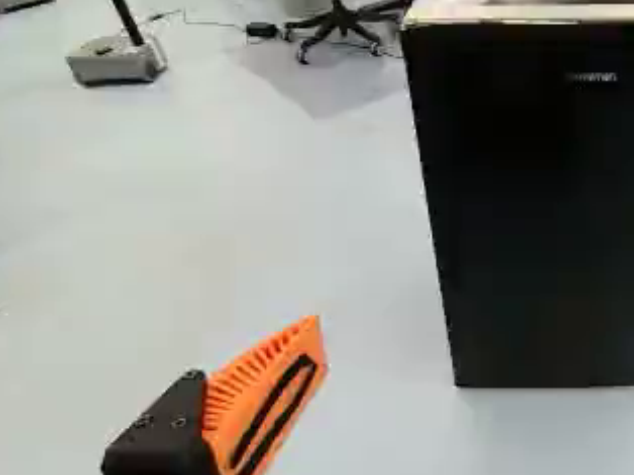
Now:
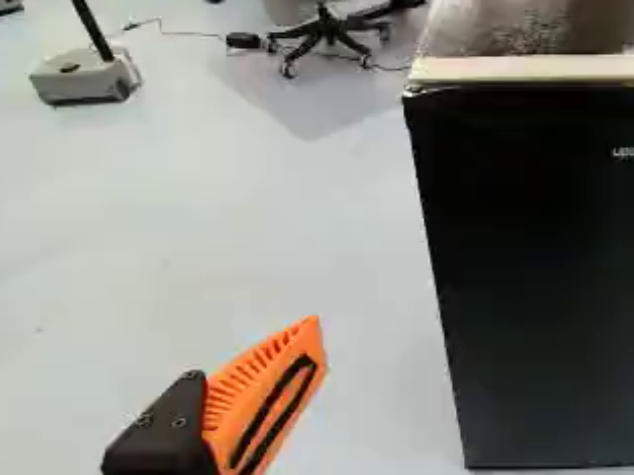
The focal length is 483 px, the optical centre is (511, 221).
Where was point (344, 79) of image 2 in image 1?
[355, 65]
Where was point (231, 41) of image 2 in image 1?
[250, 30]
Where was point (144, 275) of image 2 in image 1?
[174, 231]
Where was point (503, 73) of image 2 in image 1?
[478, 16]
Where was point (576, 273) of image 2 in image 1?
[541, 189]
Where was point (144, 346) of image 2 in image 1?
[175, 288]
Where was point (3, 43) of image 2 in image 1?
[36, 30]
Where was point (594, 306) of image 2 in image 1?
[558, 220]
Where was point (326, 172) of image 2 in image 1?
[337, 146]
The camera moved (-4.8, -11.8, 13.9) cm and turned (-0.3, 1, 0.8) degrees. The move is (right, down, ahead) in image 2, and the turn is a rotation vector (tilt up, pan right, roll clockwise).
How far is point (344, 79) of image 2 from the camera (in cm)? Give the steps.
In image 1: (355, 65)
Lens distortion: small
Corrected for the turn = (355, 65) rotated by (0.3, -1, -0.8) degrees = (343, 64)
Disparity in y = 64 - 79 = -15 px
Pixels from centre = 64 - 221 = -157 px
Depth = (focal length * move down - pixels from centre * move ahead) / disparity = (483 * (-11.8) - (-157) * 13.9) / (-15) = (-5699.4 - (-2182.3)) / (-15) = -3517.1 / (-15) = 234.5 cm
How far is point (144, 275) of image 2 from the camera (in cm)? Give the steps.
In image 1: (174, 231)
Lens distortion: small
Corrected for the turn = (174, 231) rotated by (0.3, -1, -0.8) degrees = (162, 233)
Disparity in y = 233 - 275 = -42 px
Pixels from centre = 233 - 221 = 12 px
Depth = (focal length * move down - pixels from centre * move ahead) / disparity = (483 * (-11.8) - 12 * 13.9) / (-42) = (-5699.4 - 166.8) / (-42) = -5866.2 / (-42) = 139.7 cm
